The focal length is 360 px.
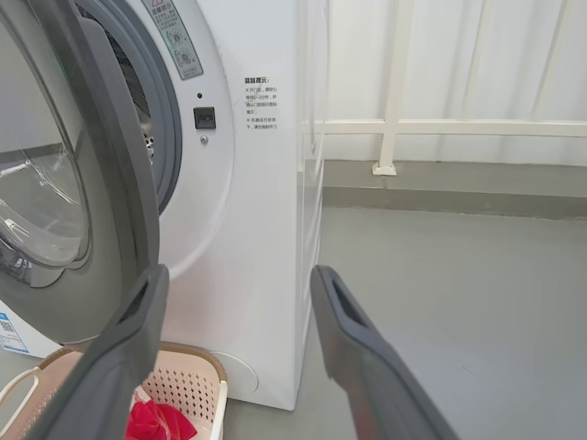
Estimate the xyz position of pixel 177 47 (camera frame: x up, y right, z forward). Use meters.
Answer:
(0.162, -0.109, 0.321)

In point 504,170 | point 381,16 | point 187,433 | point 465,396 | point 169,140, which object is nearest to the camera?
point 169,140

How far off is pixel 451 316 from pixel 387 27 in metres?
0.76

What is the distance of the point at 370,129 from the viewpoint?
1.10 m

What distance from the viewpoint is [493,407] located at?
58.7 cm

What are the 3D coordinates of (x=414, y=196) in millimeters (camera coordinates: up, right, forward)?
(67, 335, 1107)

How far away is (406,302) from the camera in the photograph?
0.79 meters

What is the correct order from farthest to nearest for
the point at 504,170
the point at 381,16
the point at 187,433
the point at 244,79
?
the point at 504,170
the point at 381,16
the point at 187,433
the point at 244,79

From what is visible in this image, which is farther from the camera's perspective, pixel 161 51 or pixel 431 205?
pixel 431 205

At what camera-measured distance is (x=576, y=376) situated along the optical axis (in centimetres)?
63.9

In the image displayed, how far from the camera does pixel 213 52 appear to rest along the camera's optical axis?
0.31m

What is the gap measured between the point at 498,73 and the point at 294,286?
0.99 metres

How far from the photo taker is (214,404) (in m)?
0.49

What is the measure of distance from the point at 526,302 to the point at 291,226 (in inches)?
24.83

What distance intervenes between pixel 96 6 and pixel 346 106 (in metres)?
0.90

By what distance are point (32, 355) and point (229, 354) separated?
0.43m

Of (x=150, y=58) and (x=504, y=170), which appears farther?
(x=504, y=170)

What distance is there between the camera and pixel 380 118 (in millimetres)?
1129

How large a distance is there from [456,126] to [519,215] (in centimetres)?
29.7

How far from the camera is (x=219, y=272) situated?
42.3 cm

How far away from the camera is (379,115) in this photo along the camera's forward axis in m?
1.14

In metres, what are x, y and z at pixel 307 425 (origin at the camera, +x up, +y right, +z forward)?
(-0.303, 0.018, 0.543)

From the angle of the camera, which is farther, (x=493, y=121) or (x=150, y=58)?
(x=493, y=121)
